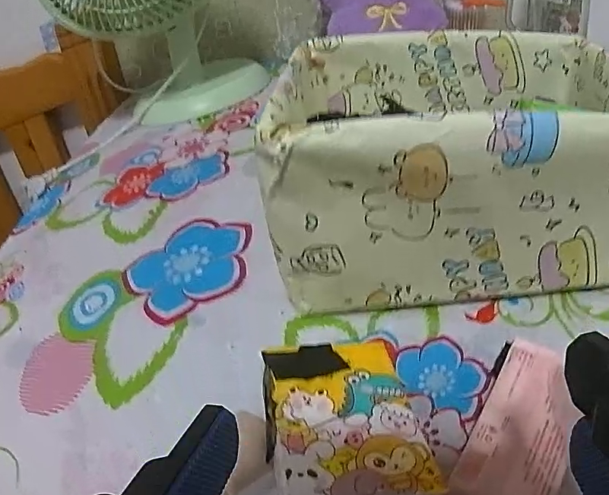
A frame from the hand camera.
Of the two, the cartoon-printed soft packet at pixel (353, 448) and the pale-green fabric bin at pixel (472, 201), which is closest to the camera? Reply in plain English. Between the cartoon-printed soft packet at pixel (353, 448) and the pale-green fabric bin at pixel (472, 201), the one more in the foreground is the cartoon-printed soft packet.
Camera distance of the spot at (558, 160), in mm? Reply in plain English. In camera coordinates, the spot at (558, 160) has a depth of 155 mm.
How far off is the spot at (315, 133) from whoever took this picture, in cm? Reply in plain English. In camera coordinates, the spot at (315, 133) has a depth of 16.0 cm.
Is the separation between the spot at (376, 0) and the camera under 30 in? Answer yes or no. Yes
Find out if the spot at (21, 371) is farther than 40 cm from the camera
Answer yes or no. No
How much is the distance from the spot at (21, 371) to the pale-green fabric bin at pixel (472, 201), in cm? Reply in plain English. Measured in 3D, the distance from the spot at (21, 371) to the pale-green fabric bin at pixel (472, 201) is 26.1 cm.
